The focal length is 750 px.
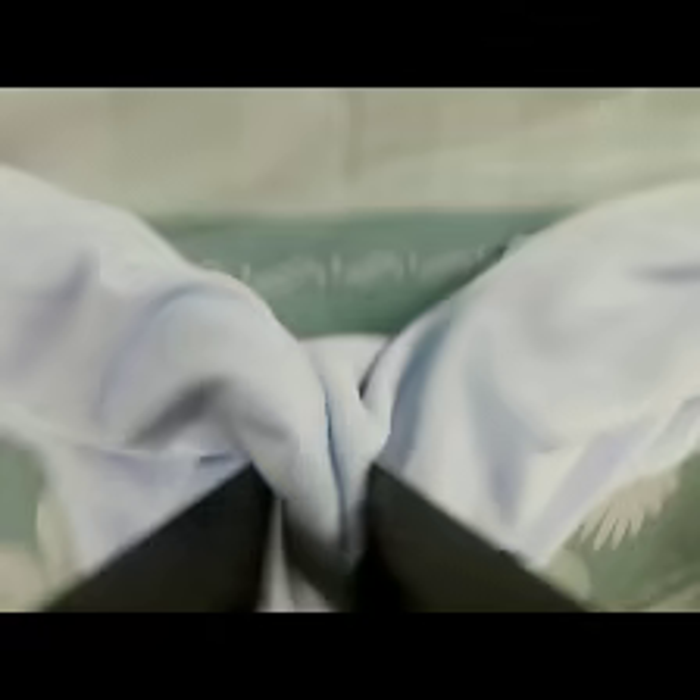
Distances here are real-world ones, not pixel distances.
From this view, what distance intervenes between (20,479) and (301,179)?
0.125 meters

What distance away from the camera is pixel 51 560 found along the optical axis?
23.1 cm

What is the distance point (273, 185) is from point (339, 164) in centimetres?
2.5

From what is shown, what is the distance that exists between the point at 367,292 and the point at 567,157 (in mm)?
109

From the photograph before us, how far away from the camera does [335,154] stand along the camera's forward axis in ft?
0.803

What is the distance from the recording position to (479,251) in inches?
11.69

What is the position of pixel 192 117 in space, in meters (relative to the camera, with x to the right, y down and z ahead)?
(-0.038, -0.070, 0.214)

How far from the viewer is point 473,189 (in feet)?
0.931

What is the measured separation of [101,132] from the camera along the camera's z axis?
0.660 feet

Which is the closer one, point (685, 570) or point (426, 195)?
point (426, 195)

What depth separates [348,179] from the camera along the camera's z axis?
0.251m

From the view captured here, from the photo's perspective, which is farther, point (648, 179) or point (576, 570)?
point (576, 570)

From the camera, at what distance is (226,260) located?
23.5cm

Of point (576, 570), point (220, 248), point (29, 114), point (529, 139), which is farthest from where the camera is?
point (576, 570)

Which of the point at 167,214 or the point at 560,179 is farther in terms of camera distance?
the point at 560,179

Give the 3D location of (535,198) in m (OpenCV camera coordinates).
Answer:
(0.085, -0.067, 0.305)

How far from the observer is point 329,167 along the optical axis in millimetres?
245

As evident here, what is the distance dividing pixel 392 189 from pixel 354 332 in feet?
0.173

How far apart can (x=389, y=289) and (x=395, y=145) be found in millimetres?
51

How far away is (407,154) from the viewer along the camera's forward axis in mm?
261

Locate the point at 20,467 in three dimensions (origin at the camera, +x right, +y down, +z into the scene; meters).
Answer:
(-0.088, 0.030, 0.216)

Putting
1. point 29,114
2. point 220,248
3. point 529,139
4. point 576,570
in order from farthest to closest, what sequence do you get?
point 576,570 → point 529,139 → point 220,248 → point 29,114

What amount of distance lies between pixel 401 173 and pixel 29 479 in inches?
6.18
